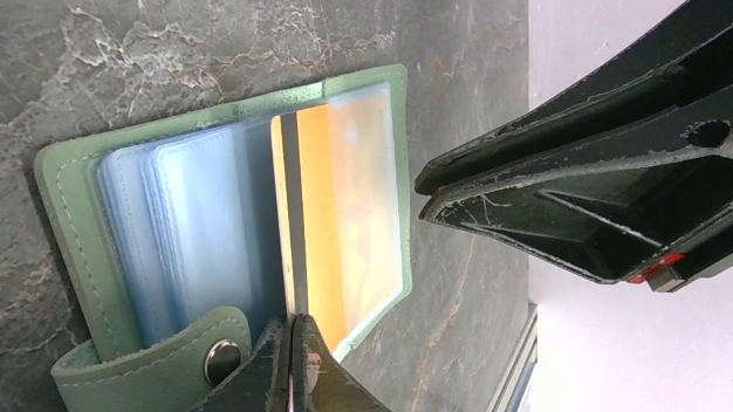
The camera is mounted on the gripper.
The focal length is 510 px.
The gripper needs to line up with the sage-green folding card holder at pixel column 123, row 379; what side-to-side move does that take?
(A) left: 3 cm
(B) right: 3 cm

(A)

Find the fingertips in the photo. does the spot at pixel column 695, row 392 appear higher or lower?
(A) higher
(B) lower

(B)

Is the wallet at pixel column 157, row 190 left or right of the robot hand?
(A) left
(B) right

(A)

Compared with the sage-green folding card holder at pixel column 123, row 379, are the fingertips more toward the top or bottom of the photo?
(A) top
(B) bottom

(A)

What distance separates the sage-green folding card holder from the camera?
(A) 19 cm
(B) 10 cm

(B)

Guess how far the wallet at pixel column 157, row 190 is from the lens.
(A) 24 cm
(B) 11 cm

(B)

